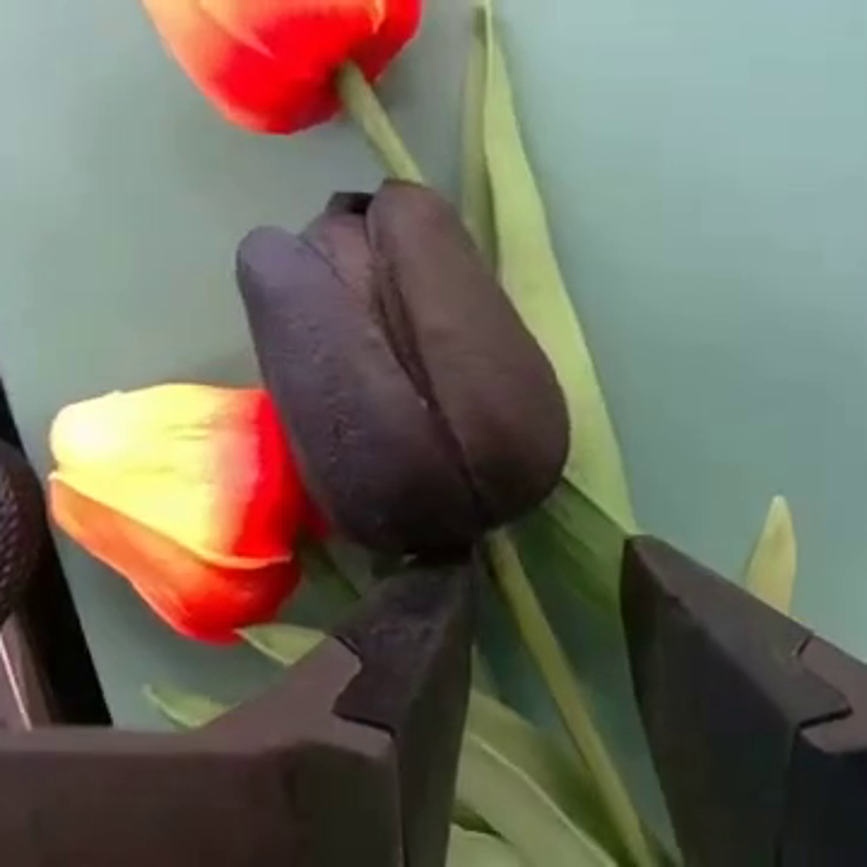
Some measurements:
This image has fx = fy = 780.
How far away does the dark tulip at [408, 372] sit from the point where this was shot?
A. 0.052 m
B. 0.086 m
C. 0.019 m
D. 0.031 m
B. 0.086 m
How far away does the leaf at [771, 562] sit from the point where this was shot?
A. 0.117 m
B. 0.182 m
A. 0.117 m
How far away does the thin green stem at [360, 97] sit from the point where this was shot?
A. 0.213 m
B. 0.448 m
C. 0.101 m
C. 0.101 m
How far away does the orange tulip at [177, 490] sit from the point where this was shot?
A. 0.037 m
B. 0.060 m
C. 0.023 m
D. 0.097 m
D. 0.097 m
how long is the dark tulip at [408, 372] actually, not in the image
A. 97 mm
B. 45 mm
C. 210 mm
B. 45 mm
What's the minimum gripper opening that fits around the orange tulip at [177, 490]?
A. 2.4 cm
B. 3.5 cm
B. 3.5 cm
